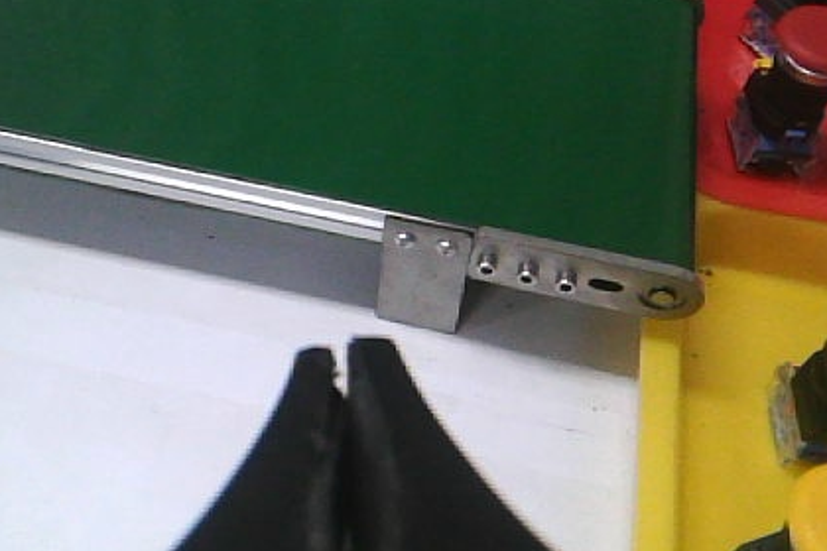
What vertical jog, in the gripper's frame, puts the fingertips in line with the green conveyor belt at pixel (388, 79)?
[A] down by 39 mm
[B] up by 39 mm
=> [A]
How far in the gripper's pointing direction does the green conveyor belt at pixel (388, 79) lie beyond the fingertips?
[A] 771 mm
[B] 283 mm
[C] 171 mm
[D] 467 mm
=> [B]
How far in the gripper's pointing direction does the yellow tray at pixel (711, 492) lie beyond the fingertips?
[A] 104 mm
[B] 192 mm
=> [B]
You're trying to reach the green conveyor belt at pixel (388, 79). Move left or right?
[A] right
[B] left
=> [A]
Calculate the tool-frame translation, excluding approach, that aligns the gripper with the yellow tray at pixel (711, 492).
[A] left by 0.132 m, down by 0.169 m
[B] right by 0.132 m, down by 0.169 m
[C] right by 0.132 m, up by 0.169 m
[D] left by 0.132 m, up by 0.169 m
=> [B]
